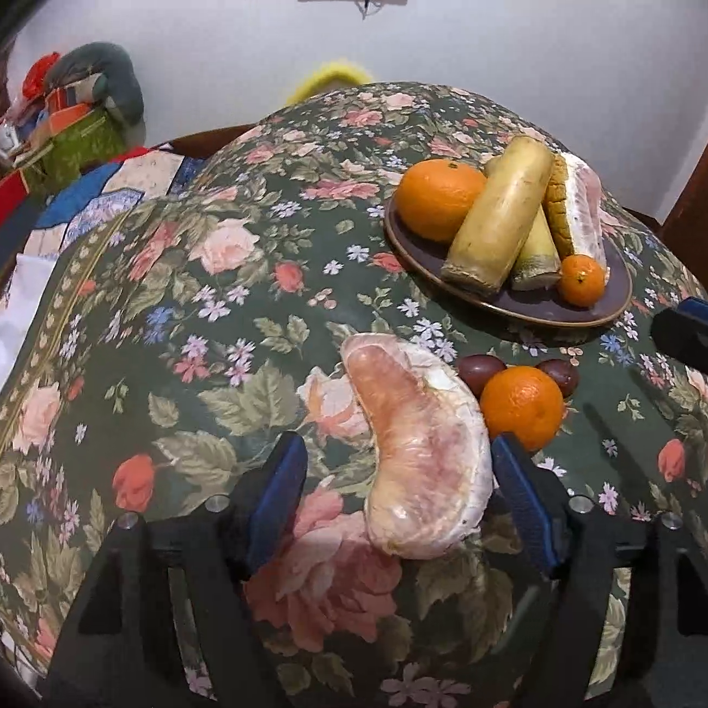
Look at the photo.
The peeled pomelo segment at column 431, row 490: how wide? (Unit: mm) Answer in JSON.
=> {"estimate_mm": 41}
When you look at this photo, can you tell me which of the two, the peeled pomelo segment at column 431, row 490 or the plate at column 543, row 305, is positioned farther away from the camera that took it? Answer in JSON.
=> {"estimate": "plate"}
